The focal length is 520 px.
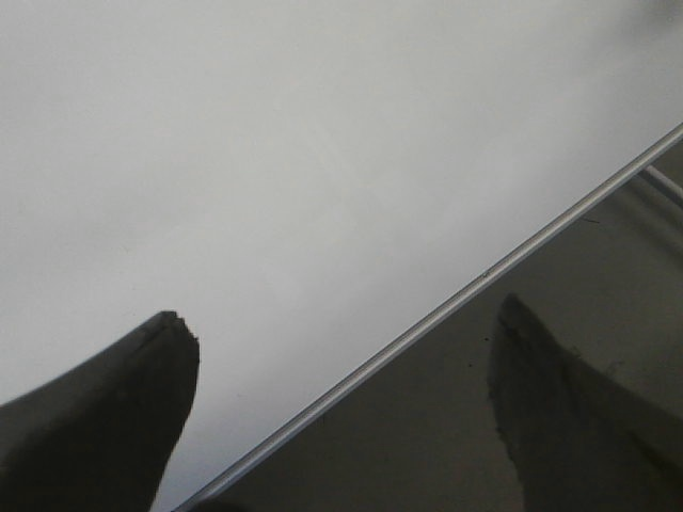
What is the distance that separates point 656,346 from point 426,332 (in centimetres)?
82.0

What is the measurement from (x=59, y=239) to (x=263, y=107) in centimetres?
15.4

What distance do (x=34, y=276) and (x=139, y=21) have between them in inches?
6.71

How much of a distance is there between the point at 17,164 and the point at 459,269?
0.355 meters

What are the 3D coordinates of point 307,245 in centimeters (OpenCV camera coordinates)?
(-2.7, 1.1, 40.8)

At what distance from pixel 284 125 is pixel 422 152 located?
0.388 ft

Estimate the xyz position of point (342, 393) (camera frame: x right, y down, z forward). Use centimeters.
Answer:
(0.0, 14.7, 47.8)

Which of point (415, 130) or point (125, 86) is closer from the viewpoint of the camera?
point (125, 86)

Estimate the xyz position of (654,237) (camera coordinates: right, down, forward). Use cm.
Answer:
(70.2, 1.1, 118.6)

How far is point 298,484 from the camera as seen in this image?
3.550 ft

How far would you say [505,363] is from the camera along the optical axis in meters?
0.104

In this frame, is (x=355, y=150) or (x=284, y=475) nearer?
(x=355, y=150)

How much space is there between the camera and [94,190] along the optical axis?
1.079 ft

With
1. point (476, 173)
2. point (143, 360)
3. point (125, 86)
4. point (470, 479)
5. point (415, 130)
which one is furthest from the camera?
point (470, 479)

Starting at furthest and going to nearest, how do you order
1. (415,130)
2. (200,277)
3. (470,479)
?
(470,479)
(415,130)
(200,277)

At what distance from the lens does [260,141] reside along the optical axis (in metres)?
0.362

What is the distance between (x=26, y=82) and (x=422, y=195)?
0.286 metres

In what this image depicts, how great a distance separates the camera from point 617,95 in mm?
488

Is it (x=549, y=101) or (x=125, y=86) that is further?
(x=549, y=101)

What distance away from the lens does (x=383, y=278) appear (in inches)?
17.81

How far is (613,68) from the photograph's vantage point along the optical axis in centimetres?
47.3

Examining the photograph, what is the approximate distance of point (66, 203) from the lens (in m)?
0.325

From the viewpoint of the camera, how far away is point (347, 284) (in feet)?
1.438
